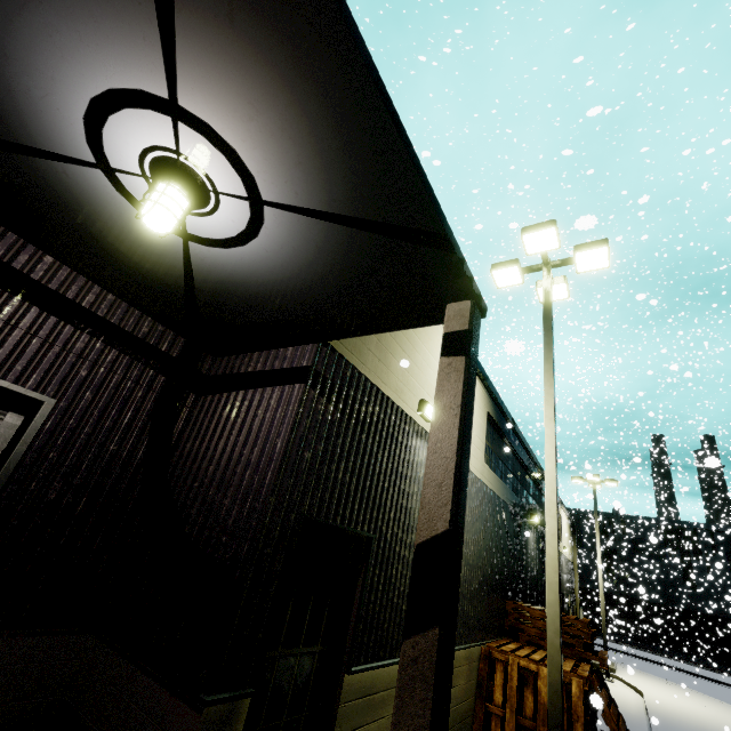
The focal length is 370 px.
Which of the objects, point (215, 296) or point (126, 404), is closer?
point (215, 296)

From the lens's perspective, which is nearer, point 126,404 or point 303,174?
point 303,174

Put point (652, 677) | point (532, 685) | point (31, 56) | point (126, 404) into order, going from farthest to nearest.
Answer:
point (652, 677) → point (532, 685) → point (126, 404) → point (31, 56)

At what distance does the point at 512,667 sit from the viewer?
25.3ft

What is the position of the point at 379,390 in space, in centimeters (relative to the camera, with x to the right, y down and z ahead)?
(22, 37, 551)

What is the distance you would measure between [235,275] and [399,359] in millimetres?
3247

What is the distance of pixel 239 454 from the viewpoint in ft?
13.6

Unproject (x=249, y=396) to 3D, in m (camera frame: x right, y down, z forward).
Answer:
(-1.45, 0.39, 4.58)

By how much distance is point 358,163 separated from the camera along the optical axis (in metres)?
2.24

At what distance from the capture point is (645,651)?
37.3m

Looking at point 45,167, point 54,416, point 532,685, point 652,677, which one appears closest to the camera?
point 45,167

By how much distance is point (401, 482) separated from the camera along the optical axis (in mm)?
5836

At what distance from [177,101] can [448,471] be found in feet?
9.30

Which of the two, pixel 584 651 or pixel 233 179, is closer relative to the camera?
pixel 233 179

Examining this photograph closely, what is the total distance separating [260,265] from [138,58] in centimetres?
156

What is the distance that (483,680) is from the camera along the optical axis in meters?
7.79

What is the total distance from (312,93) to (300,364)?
2.85 metres

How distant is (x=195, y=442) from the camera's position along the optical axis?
15.4 feet

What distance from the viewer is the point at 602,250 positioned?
25.6 feet

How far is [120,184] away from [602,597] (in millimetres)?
26618

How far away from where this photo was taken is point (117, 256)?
12.0 feet

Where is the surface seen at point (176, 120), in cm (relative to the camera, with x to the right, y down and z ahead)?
(-116, -150, 224)

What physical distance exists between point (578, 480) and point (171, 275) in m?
25.9
